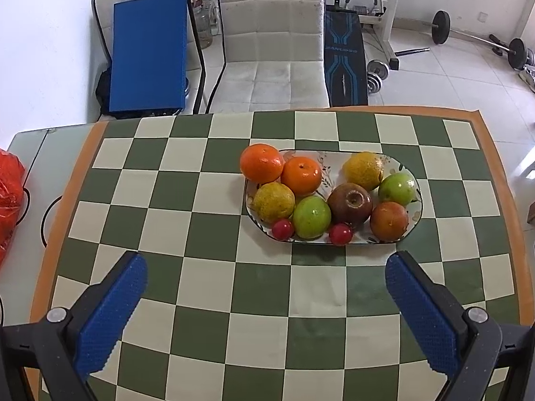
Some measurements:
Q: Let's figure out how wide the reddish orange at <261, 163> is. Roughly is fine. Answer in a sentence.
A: For the reddish orange at <261, 163>, the width is 0.06 m.
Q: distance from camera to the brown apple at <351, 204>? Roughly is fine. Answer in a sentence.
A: Relative to the camera, the brown apple at <351, 204> sits at a depth of 0.37 m.
